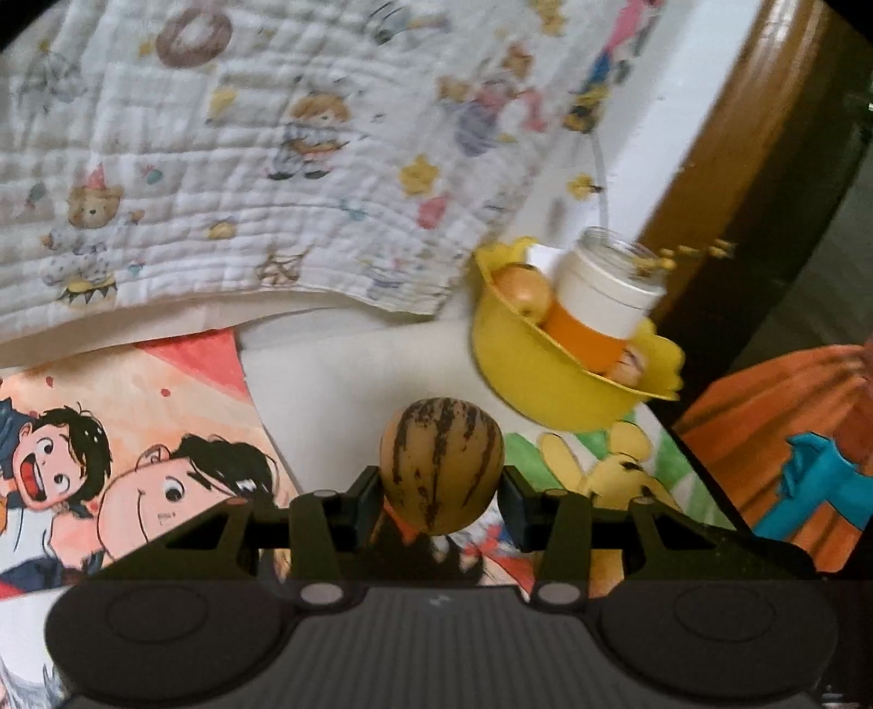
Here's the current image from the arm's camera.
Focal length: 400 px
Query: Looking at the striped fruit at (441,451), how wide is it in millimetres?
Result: 44
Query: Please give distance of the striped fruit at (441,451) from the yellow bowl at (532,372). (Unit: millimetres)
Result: 185
